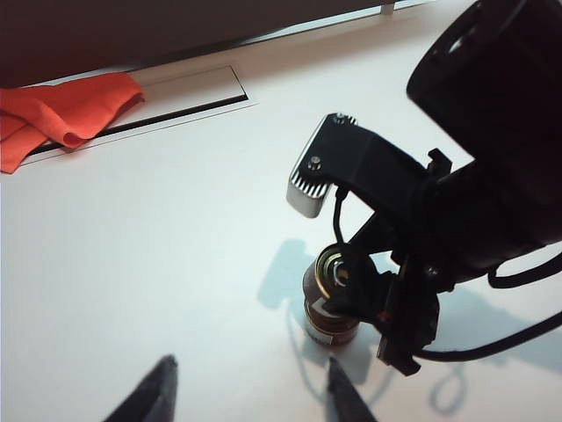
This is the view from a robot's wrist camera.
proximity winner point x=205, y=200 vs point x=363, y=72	Point x=205, y=200
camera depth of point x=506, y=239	19.9 centimeters
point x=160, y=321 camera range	39.2 centimeters
